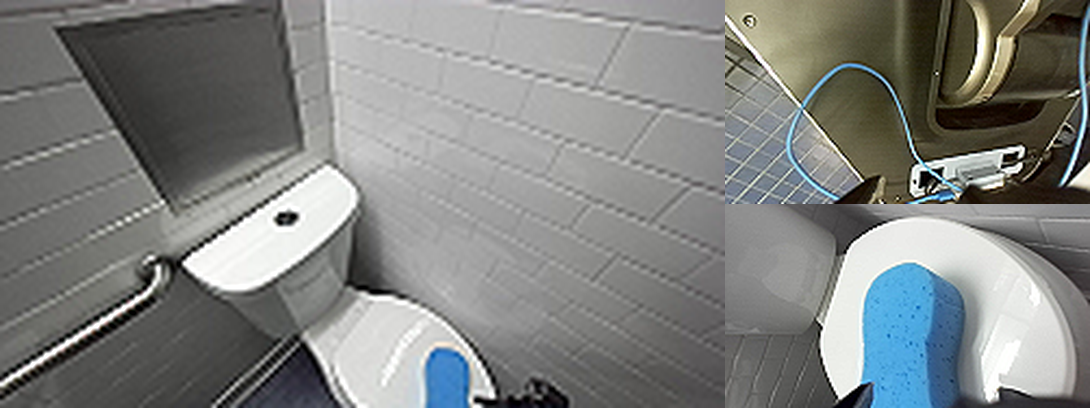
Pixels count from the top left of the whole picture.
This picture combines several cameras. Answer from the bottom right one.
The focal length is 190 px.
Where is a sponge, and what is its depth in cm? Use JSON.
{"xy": [912, 339], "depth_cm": 18.3}
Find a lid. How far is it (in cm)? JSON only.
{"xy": [997, 313], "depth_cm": 19.3}
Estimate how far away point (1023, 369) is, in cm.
17.1
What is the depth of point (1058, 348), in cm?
15.8
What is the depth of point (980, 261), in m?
0.216
